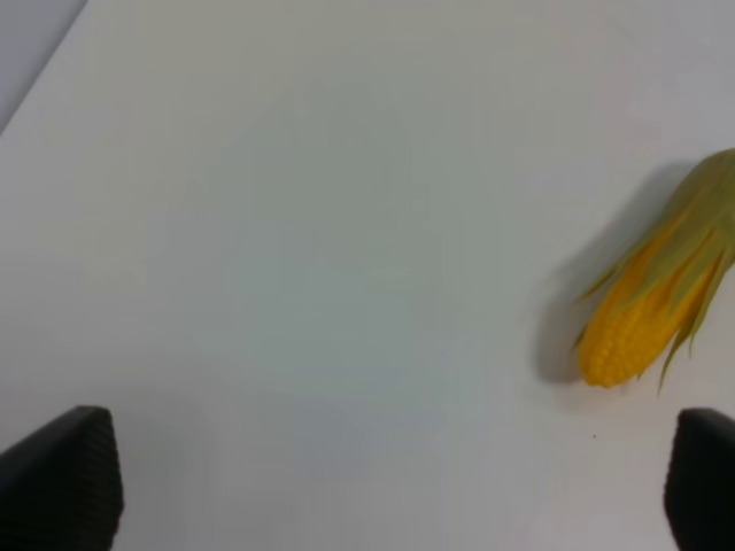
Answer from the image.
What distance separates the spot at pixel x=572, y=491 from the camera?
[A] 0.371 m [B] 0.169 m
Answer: [A]
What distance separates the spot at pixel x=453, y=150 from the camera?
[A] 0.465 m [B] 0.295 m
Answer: [A]
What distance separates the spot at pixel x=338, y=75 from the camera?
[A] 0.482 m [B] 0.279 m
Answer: [A]
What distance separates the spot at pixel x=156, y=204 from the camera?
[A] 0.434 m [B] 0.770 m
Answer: [A]
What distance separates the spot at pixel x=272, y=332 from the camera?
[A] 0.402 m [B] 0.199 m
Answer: [A]
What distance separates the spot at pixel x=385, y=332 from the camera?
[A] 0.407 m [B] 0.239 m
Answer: [A]
